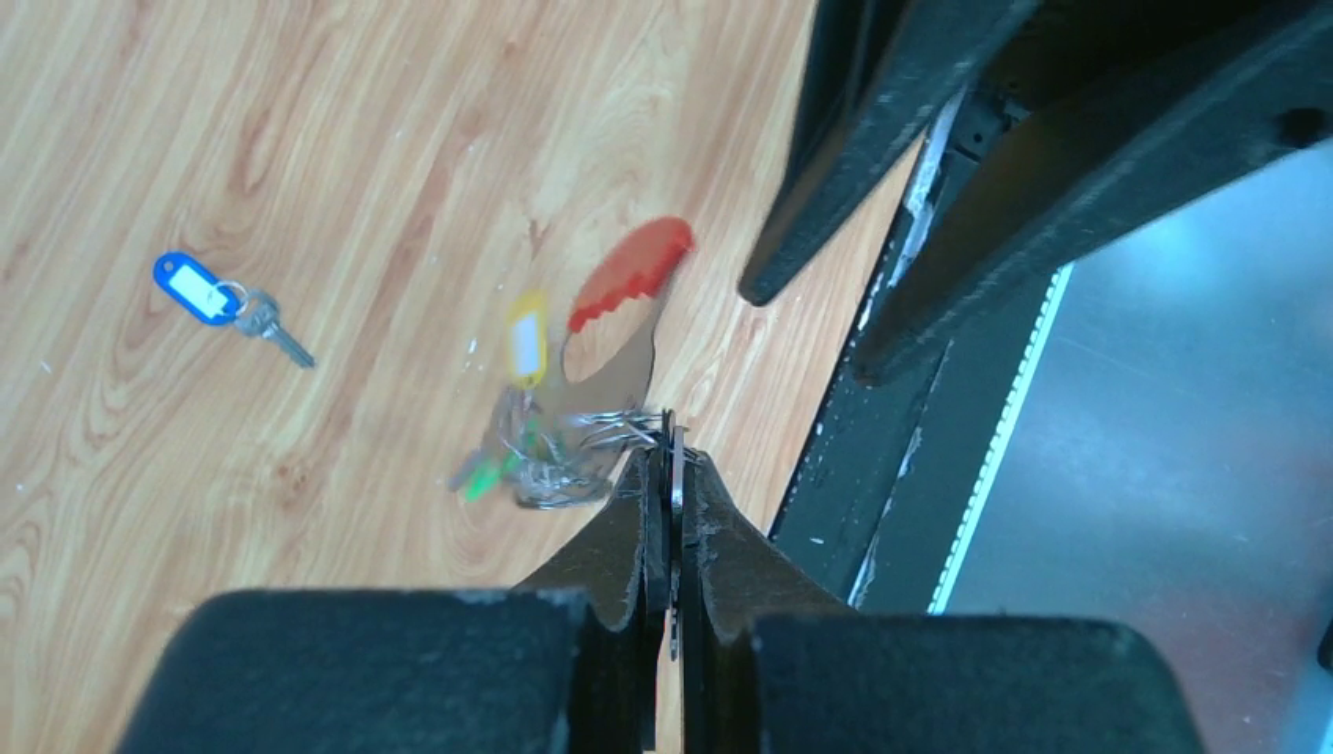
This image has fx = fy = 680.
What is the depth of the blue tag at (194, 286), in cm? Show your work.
Real size ≈ 5.1 cm
Endpoints: (160, 258), (234, 319)
Apparent size = √((234 - 160)² + (319 - 258)²) = 96 px
Depth = focal length · real size / apparent size = 680 · 5.1 / 96 = 36.1 cm
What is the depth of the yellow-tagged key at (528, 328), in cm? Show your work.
Real size ≈ 5.7 cm
Endpoints: (528, 292), (528, 388)
Apparent size = 388 - 292 = 96 px
Depth = focal length · real size / apparent size = 680 · 5.7 / 96 = 40.4 cm
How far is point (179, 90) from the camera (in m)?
0.367
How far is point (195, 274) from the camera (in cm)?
36.5
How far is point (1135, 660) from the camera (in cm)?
3.2
